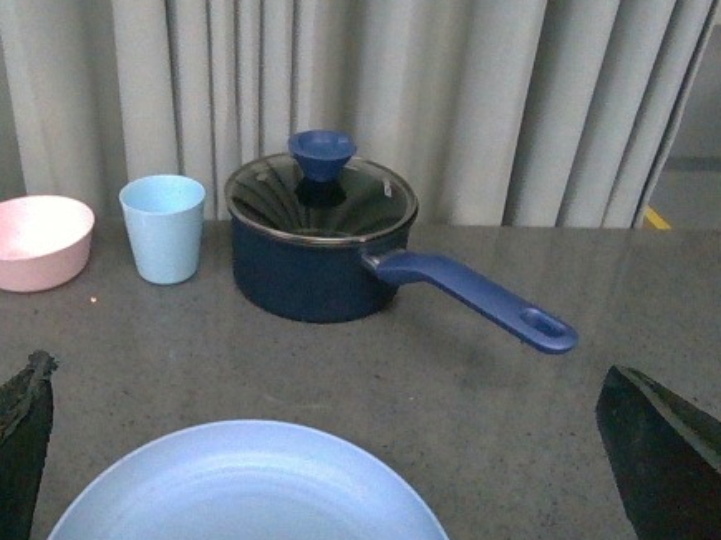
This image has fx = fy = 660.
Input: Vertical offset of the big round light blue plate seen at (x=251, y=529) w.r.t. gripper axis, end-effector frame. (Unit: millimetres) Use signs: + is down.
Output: 278
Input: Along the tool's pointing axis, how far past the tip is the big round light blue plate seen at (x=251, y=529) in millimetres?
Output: 176
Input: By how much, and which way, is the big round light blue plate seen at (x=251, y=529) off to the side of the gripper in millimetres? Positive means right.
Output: -18
